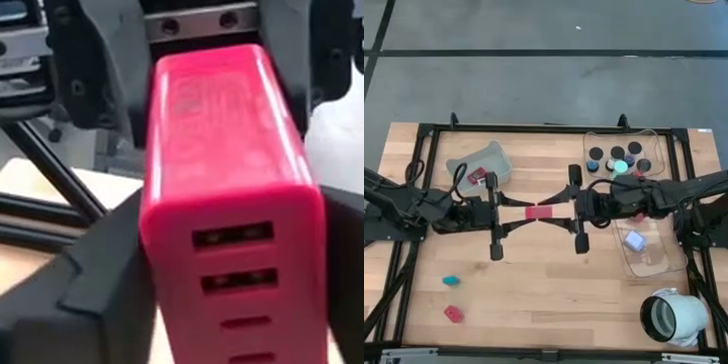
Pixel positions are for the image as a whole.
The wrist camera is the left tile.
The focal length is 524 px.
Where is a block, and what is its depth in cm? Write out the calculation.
Pixel: (228, 212)
Edges: (139, 228), (324, 207)
Apparent size = sqrt((324 - 139)^2 + (228 - 207)^2) = 186 px
True size ≈ 2.7 cm
Distance from the camera = focal length * true size / apparent size = 524 * 2.7 / 186 = 7.6 cm
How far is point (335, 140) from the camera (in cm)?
308.5
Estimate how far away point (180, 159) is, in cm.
8.3
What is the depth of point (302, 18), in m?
0.139
